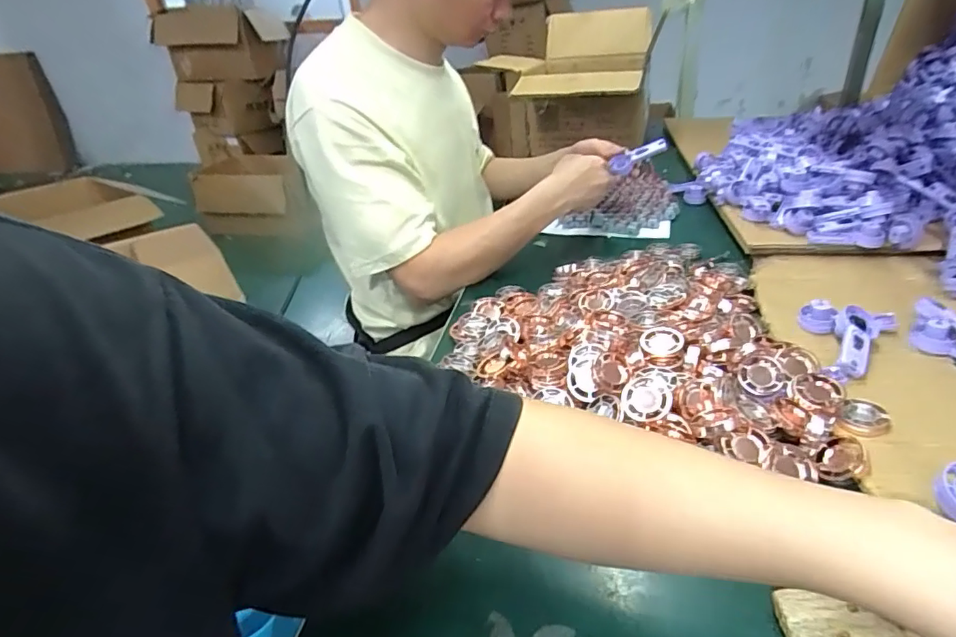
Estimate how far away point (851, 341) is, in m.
0.51
